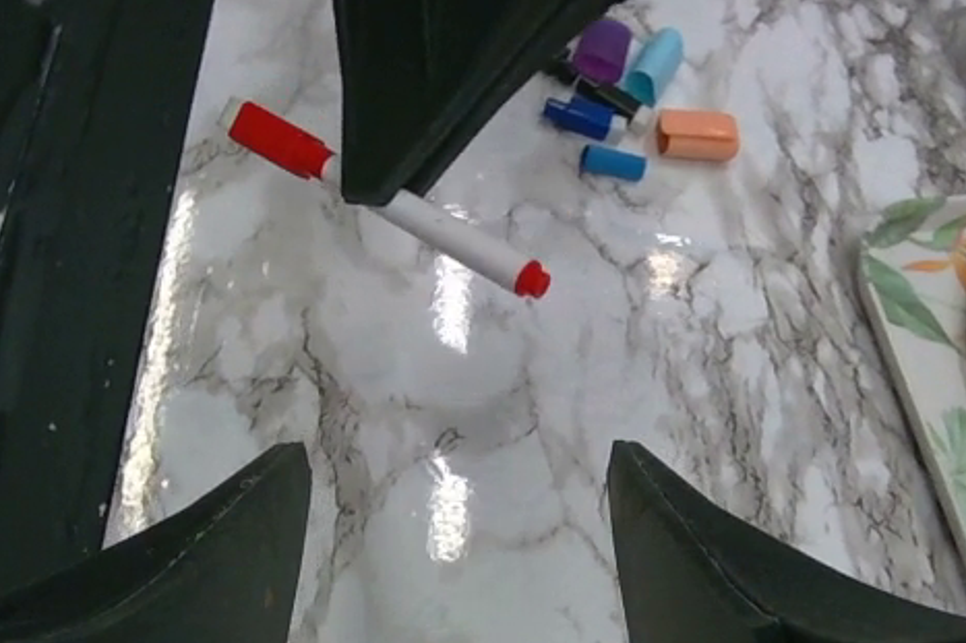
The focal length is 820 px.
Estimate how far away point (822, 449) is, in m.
0.37
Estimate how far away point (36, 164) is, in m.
0.34
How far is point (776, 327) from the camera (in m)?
0.39
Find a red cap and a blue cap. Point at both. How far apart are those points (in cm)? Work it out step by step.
Red cap: at (257, 129), depth ≈ 22.3 cm
Blue cap: at (600, 160), depth ≈ 38.8 cm
Gap in the image plane ≈ 12.1 cm
Depth gap = 38.8 - 22.3 = 16.5 cm
Total distance = sqrt(gap in the image plane^2 + depth gap^2) = sqrt(12.1^2 + 16.5^2) = 20.5 cm
